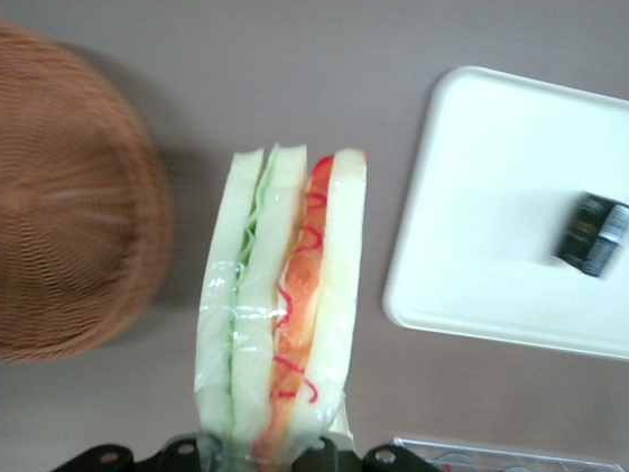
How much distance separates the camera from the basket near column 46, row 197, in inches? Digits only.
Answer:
16.3
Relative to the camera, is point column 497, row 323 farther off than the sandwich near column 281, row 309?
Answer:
Yes.
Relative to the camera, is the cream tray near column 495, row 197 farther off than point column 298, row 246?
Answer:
Yes.
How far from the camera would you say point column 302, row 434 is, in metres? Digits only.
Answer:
0.115
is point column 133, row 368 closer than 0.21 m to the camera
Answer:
No.
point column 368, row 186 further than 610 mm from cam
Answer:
No.
